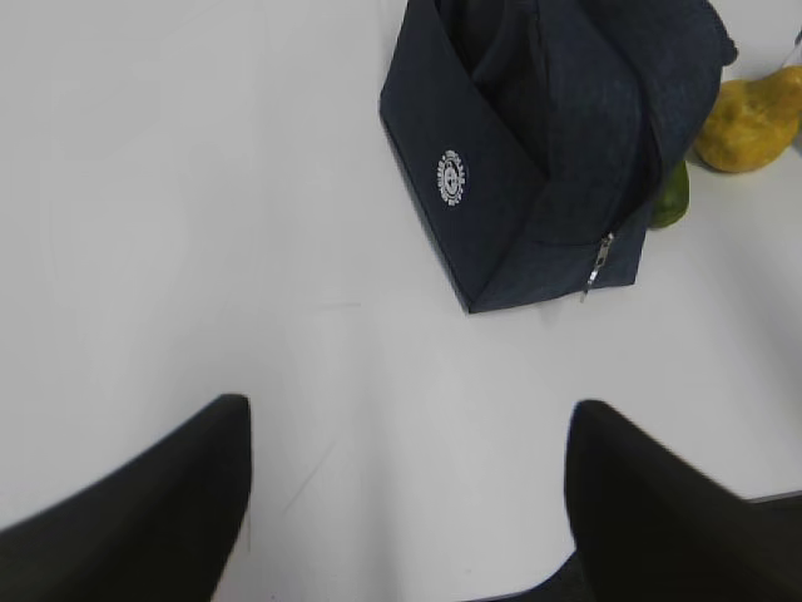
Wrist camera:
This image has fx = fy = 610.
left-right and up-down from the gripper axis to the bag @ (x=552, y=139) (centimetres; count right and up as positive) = +4.4, +4.5
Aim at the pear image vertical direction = up
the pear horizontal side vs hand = right
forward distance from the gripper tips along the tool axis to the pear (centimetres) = 19.0
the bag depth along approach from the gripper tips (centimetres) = 9.2
